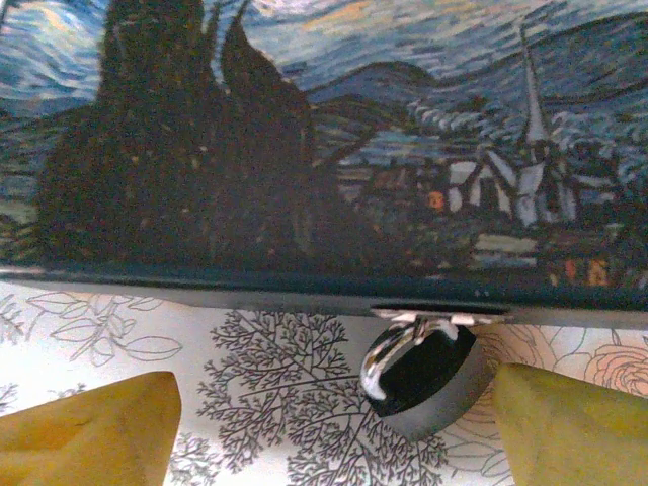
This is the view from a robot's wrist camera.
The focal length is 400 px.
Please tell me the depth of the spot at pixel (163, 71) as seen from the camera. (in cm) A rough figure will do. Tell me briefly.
Somewhere near 7 cm.
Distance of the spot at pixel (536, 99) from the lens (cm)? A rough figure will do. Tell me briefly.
Depth: 6 cm.
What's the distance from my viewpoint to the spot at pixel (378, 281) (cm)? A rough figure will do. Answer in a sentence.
The spot at pixel (378, 281) sits about 6 cm away.
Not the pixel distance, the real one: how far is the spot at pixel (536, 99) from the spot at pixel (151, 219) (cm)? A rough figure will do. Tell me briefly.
About 6 cm, straight-line.
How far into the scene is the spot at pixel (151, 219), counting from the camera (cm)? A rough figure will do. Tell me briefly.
Looks like 6 cm.
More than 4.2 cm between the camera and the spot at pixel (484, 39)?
yes
